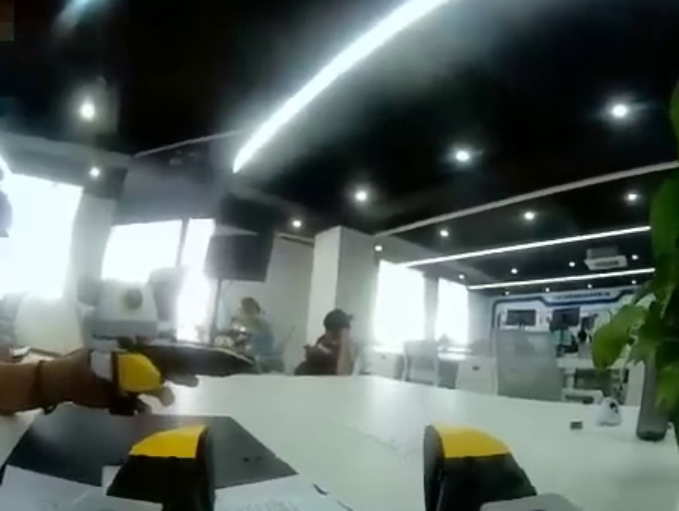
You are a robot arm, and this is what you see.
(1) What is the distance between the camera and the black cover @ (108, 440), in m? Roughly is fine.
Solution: approx. 0.26m
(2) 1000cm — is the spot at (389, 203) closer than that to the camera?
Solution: yes
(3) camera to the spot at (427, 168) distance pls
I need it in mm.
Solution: approx. 3521mm
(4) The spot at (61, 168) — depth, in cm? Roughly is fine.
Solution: approx. 307cm
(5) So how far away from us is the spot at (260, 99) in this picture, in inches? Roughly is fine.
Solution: approx. 103in
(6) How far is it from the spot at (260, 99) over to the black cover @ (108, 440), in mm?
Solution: approx. 2930mm
